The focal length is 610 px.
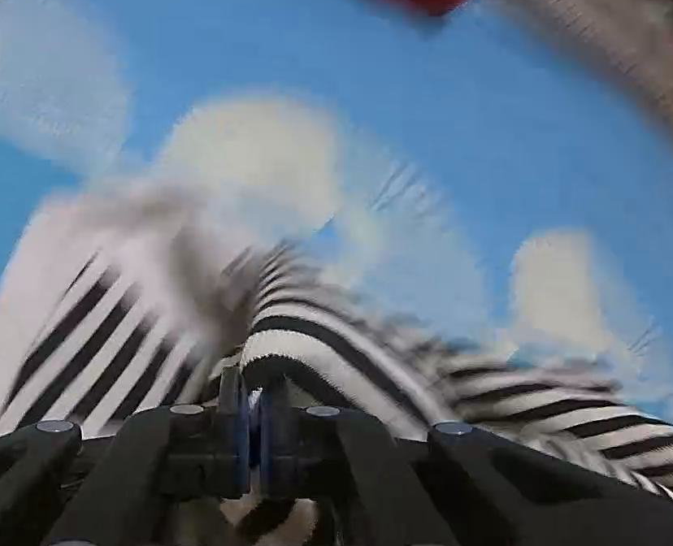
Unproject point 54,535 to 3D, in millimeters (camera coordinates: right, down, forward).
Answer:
(-32, 32, 60)

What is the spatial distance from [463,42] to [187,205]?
21.33 inches

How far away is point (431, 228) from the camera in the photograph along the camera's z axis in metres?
0.471

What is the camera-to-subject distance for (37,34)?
36.8 centimetres

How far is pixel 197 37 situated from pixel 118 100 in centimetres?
11.9

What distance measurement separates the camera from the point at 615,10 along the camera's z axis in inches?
45.49

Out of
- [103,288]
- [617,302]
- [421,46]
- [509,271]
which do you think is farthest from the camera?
[421,46]

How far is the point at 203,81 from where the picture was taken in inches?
16.94

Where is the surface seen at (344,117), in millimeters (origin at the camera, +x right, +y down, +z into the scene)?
(8, -130, 495)

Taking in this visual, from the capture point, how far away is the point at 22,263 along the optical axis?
27.2cm

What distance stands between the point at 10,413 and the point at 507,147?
0.553 meters

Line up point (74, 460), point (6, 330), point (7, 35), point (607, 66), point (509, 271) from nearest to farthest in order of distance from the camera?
point (74, 460)
point (6, 330)
point (7, 35)
point (509, 271)
point (607, 66)

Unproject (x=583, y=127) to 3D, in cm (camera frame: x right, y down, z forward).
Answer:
(36.2, -20.2, 80.3)

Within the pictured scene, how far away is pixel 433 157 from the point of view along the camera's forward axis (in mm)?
534

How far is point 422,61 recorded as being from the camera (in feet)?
2.107

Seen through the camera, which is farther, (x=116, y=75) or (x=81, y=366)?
(x=116, y=75)

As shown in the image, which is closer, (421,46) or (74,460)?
(74,460)

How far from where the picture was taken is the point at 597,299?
0.555 metres

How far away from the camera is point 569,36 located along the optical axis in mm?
1058

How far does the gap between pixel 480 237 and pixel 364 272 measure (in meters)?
0.144

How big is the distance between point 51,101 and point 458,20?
626 millimetres

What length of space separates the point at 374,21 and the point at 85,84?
385mm

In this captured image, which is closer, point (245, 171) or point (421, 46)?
point (245, 171)
